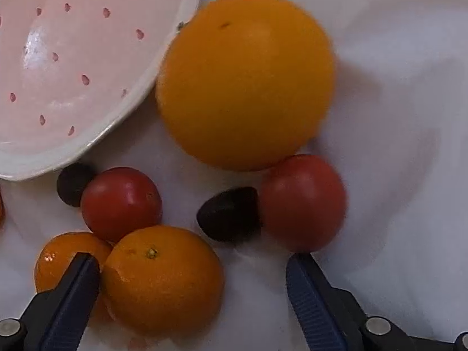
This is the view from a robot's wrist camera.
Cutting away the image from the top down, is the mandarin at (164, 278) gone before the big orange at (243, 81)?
no
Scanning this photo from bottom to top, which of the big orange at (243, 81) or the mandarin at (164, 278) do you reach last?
the big orange
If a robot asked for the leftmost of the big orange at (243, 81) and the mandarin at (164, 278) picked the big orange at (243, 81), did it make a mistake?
yes
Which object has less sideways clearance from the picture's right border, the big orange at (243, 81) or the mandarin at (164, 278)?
the big orange
